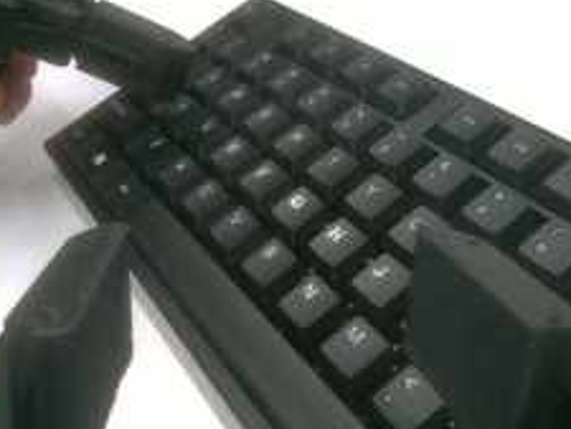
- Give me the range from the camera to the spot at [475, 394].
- around 8.1 centimetres
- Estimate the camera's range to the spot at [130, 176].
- around 21.1 centimetres
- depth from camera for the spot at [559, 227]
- around 15.8 centimetres
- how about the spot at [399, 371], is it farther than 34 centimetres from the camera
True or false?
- false
